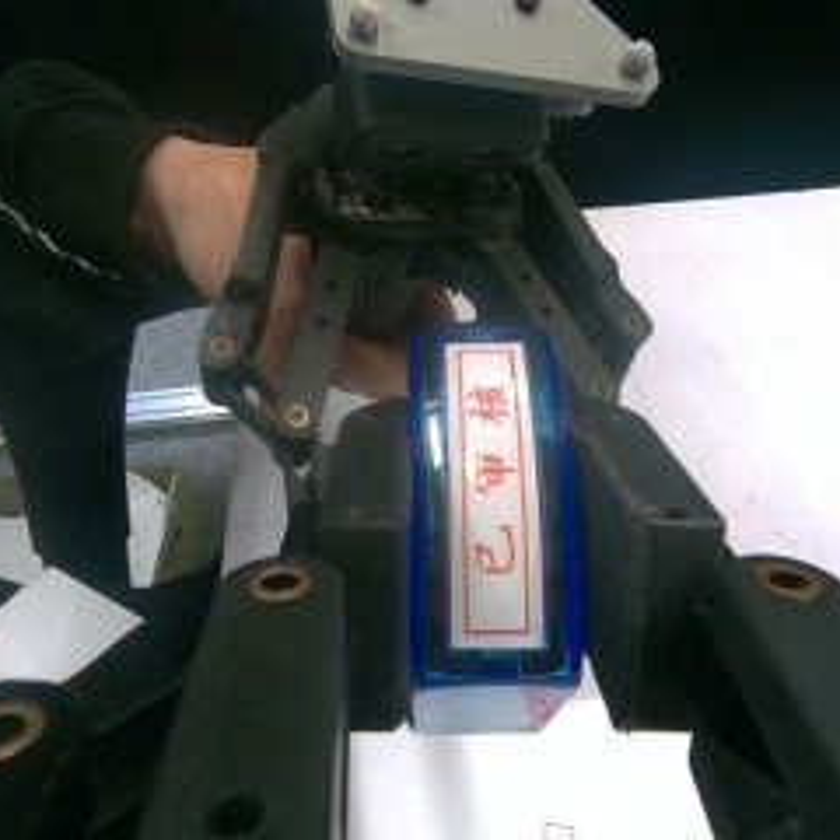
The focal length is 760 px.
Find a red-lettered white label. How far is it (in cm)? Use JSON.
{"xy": [488, 418], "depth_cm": 9.1}
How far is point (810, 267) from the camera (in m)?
0.446
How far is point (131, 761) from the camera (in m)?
0.065
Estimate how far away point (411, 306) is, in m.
0.211
